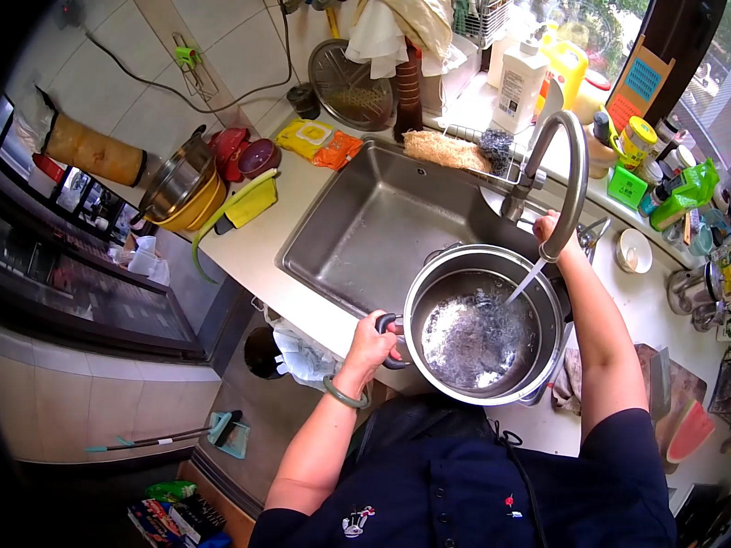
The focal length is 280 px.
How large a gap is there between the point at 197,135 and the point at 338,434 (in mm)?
747

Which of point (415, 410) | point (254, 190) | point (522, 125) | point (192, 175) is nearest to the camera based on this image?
point (415, 410)

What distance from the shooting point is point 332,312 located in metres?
0.61

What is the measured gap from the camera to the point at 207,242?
74.5cm

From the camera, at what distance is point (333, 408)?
13.94 inches

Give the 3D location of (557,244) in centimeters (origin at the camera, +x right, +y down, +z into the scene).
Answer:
(23.7, -3.5, 29.0)

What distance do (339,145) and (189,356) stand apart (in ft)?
4.52

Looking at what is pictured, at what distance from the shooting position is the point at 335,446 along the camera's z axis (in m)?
0.33

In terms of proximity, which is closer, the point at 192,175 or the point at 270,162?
the point at 192,175

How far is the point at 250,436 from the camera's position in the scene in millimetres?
1285

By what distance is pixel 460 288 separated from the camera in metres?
0.56

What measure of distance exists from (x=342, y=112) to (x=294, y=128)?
0.15 m

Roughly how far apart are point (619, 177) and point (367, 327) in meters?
0.64

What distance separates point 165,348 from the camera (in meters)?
1.20

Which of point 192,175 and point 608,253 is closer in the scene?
point 608,253

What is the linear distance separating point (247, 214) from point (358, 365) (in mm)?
531

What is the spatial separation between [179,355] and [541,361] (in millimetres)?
1586

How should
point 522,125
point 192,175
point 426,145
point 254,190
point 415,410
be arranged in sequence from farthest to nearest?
point 254,190 → point 192,175 → point 522,125 → point 426,145 → point 415,410

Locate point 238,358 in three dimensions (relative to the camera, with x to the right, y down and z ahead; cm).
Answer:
(-72.6, 47.4, 142.4)

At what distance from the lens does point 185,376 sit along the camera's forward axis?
1.15 metres

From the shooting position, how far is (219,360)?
1.45m

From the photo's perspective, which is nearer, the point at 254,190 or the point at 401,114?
the point at 401,114

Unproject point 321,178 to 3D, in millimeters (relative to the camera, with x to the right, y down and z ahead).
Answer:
(-121, -250, 708)
